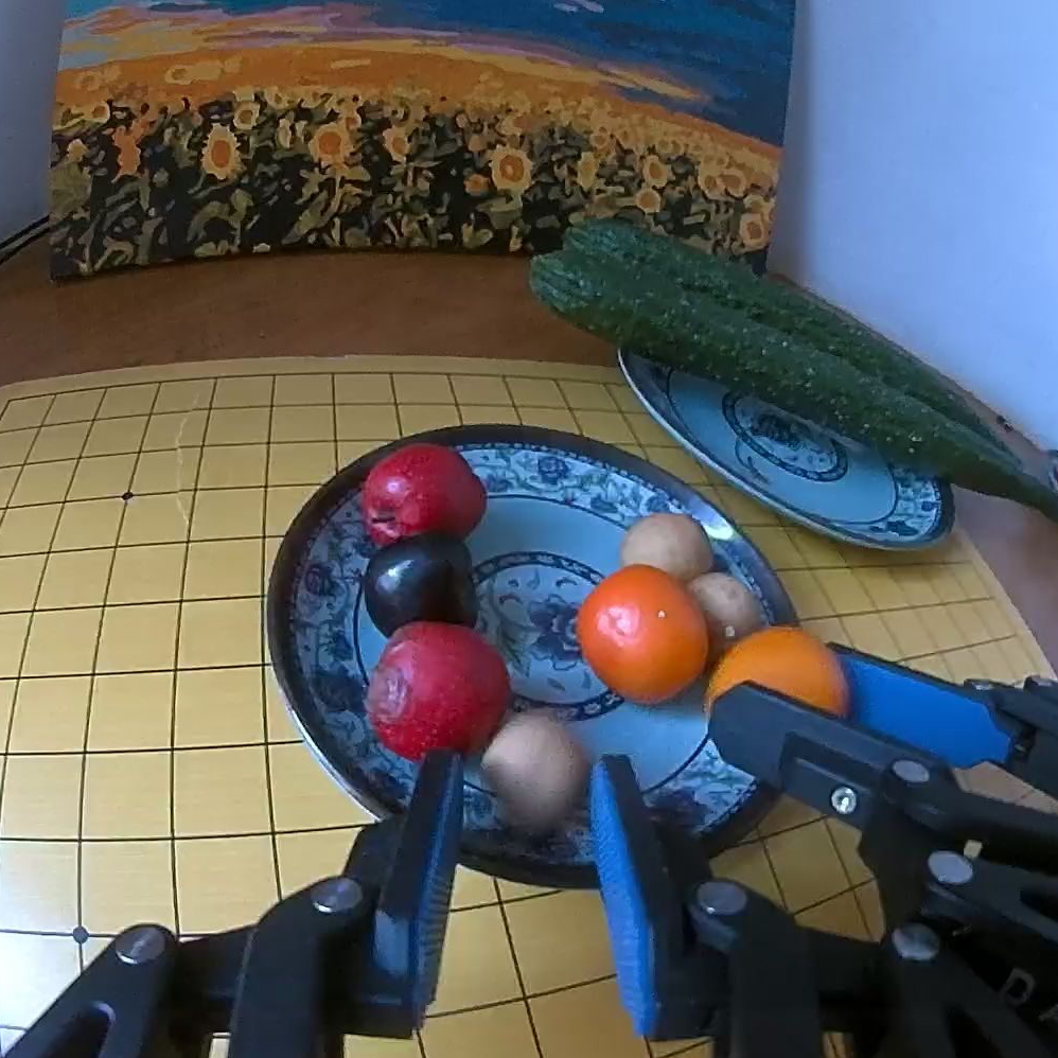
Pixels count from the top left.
the red plum near (x=438, y=688) to the brown longan near (x=533, y=765) dist: 25 mm.
required jaw opening for the red plum: 28 mm.
